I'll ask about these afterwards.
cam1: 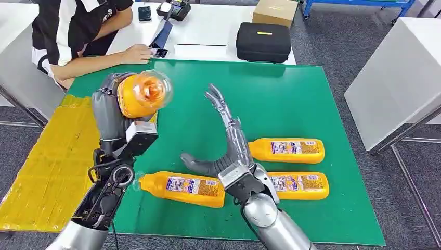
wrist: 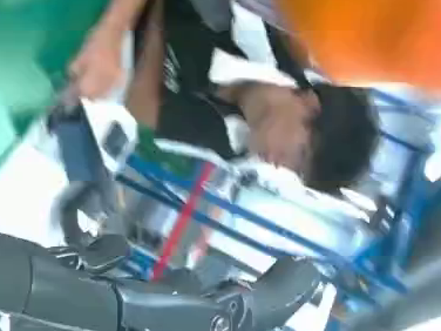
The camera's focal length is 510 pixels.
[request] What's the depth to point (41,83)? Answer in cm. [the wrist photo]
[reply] 85 cm
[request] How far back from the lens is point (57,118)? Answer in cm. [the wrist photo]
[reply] 95 cm
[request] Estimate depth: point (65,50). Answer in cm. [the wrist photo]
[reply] 88 cm
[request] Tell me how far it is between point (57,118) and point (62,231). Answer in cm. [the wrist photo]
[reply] 37 cm
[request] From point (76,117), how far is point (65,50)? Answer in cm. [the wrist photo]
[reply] 15 cm
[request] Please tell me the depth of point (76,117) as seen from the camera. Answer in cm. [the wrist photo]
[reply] 98 cm
